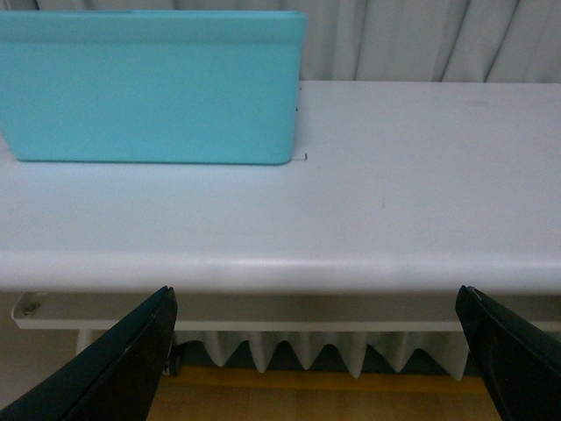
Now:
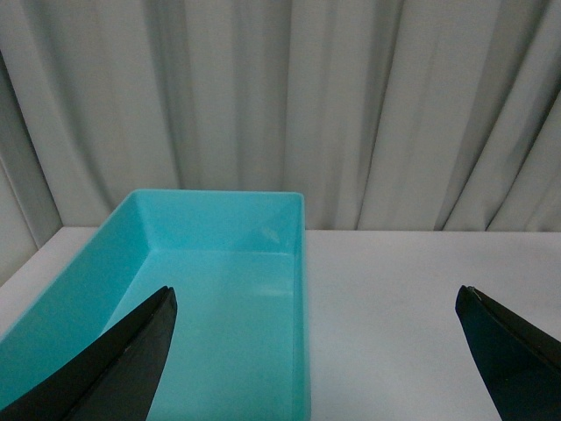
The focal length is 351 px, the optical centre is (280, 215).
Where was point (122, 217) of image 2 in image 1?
hidden
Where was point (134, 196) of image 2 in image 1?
hidden
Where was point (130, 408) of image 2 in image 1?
on the gripper
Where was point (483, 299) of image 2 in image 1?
on the gripper
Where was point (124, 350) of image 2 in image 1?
on the gripper
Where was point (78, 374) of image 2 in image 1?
on the gripper
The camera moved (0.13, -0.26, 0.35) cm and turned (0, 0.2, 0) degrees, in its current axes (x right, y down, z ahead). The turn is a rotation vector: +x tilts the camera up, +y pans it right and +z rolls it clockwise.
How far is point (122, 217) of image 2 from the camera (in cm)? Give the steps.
Match in image 1: hidden, so can't triangulate
Depth by eye ≈ 44.8 cm
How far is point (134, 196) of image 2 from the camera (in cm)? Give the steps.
Match in image 1: hidden, so can't triangulate
Depth by eye ≈ 47.6 cm
